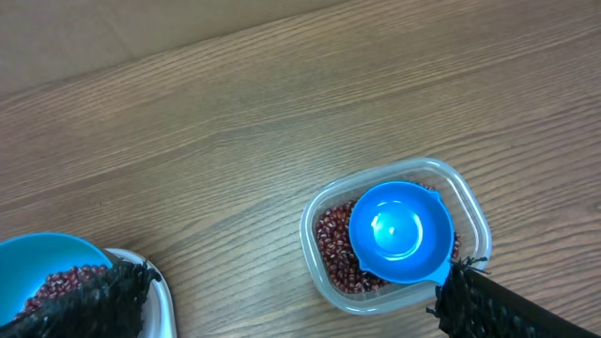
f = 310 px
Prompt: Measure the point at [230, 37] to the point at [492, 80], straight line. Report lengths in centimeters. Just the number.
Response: 36.6

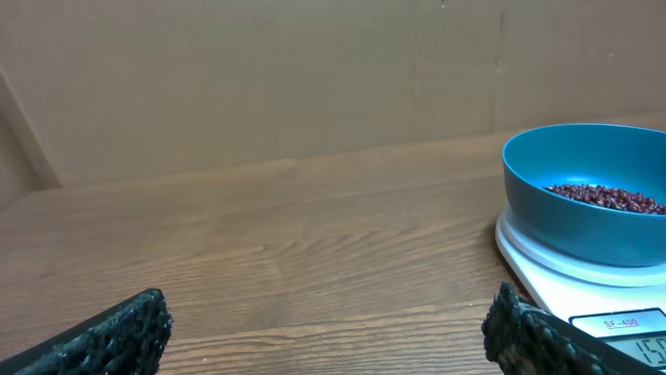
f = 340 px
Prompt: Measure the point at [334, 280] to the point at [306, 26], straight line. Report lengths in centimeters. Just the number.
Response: 40.3

